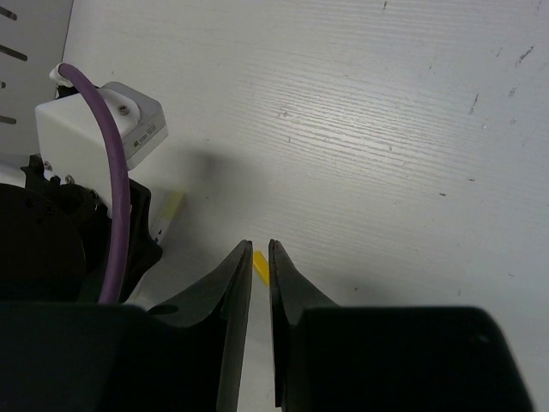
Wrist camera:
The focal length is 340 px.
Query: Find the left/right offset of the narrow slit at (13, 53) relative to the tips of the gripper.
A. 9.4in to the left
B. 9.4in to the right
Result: A
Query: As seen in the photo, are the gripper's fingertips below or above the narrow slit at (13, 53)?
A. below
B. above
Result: A
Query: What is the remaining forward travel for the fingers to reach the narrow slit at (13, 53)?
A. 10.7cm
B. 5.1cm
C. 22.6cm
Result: C
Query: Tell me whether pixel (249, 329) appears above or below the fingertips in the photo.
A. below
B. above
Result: A
